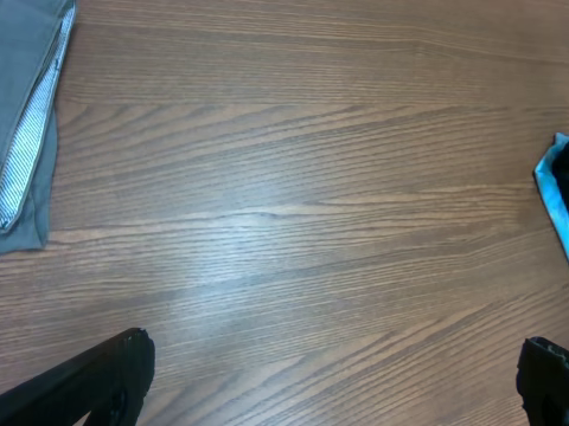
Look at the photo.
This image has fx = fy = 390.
Operator question: is the cloth seen at (13, 31) on the right of the gripper?
A) Yes B) No
B)

how far do I still have to push forward to be even with the cloth seen at (13, 31)
A) 269 mm B) 125 mm
A)

